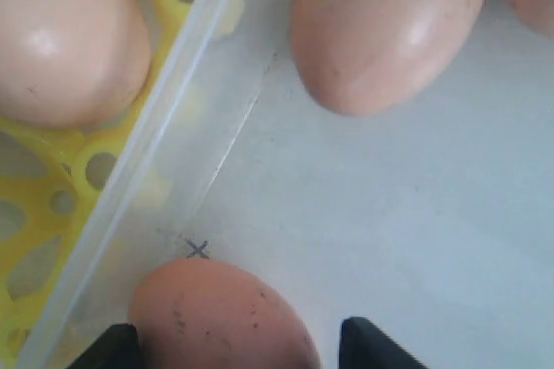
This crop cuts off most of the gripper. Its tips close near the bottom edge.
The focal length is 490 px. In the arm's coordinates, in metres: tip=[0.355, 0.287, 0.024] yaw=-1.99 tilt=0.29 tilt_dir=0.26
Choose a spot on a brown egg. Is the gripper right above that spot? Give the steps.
Brown egg: pixel (52, 64)
Where the gripper would land: (238, 358)
Error right in the image ≈ -0.039 m
Error up in the image ≈ 0.067 m
Image right, in the arm's axes = (cos(yaw), sin(yaw)) = (cos(-1.99), sin(-1.99)) = (-0.407, -0.913)
Image up, in the arm's axes = (-sin(yaw), cos(yaw)) = (0.913, -0.407)
Move = error right * image right + error up * image up = -0.039 * (-0.407, -0.913) + 0.067 * (0.913, -0.407) = (0.077, 0.008) m
New position = tip + move = (0.355, 0.287) + (0.077, 0.008) = (0.432, 0.295) m
Length of the move = sqrt(0.077^2 + 0.008^2) = 0.077 m
Lined up (within 0.02 m)? 0.077 >= 0.02, so no
